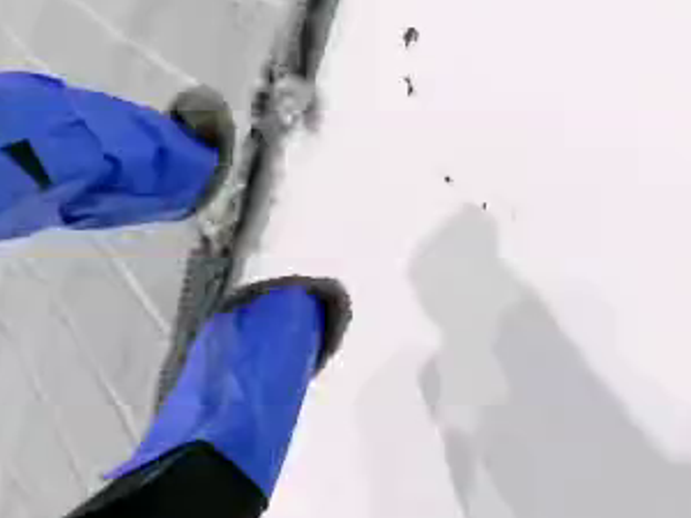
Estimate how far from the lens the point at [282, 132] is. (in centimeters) Roughly 18.5 centimeters from the viewpoint.
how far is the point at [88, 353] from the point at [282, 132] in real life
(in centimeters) Somewhere around 8.4 centimeters.
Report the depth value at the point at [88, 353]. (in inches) I'd estimate 9.4 inches.
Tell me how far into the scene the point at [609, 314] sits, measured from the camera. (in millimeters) Depth: 117 millimeters.
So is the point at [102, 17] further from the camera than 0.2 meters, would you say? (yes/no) Yes
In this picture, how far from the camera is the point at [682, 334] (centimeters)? Estimated at 10.9 centimeters.
